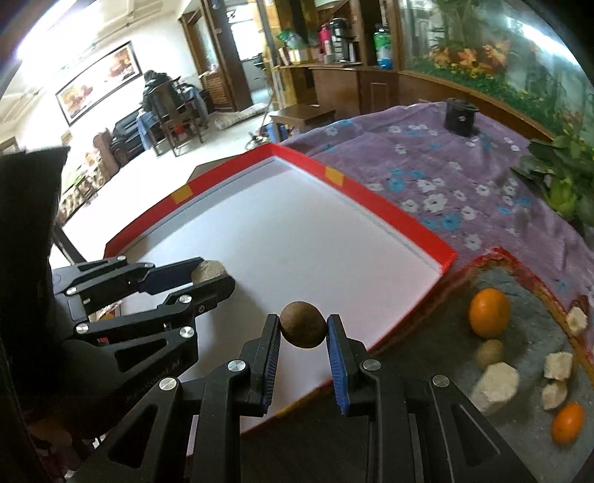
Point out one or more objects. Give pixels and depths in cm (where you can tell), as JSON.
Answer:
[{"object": "round brown fruit", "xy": [302, 328], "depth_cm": 10.8}, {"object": "grey mat", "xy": [527, 308]}, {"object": "small brown fruit", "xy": [489, 352]}, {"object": "leafy green plant", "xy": [560, 178]}, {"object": "black pot", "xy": [460, 115], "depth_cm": 26.0}, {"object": "purple flowered cloth", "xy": [445, 167], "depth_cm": 23.3}]

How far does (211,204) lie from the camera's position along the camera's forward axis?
0.808 ft

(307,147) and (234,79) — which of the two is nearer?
(307,147)

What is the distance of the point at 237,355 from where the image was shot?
0.456 feet

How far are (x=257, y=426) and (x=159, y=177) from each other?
2.723 metres

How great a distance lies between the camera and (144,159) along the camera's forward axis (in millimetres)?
2698

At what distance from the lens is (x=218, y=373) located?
0.071 m

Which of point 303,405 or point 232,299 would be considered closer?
point 303,405

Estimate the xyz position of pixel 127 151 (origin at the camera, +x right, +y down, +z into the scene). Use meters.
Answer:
(-3.008, -1.967, 2.788)

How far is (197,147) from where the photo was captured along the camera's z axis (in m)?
2.324

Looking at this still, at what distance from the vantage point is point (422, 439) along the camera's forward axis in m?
0.051

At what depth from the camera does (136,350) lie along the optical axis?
7.3 centimetres

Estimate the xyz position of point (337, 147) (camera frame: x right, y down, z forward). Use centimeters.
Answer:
(5.3, -16.3, 28.8)

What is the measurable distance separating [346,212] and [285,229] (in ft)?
0.191

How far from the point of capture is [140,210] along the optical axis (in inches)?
68.17

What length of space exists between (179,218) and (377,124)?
33.1cm

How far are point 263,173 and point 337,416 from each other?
26.3cm

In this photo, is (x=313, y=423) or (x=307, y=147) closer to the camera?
(x=313, y=423)
